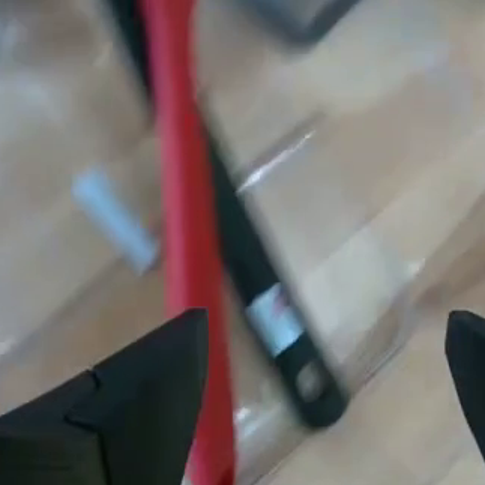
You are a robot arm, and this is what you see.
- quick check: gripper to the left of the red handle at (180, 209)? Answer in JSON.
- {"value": false}
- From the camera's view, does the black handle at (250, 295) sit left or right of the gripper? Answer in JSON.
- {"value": "left"}
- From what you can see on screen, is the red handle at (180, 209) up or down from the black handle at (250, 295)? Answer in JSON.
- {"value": "up"}
